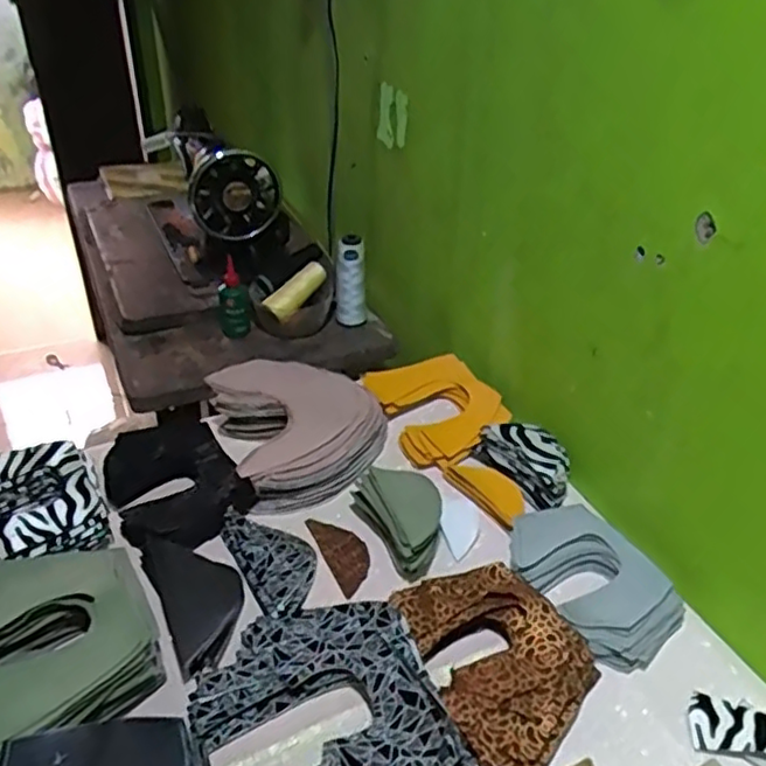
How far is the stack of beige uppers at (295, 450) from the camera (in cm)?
84.9
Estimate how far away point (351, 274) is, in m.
1.080
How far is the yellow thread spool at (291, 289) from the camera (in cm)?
107.9
